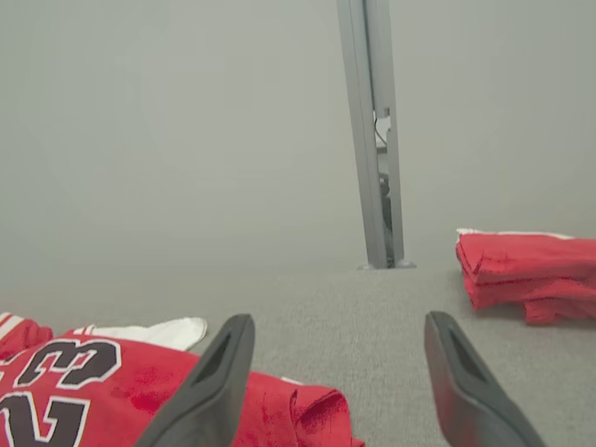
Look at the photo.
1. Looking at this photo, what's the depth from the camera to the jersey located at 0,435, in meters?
0.238
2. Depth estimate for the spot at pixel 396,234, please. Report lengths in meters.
0.753
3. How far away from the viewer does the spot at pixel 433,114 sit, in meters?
0.670
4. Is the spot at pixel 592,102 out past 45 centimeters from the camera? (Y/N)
Y
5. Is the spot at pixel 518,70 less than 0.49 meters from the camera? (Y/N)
N
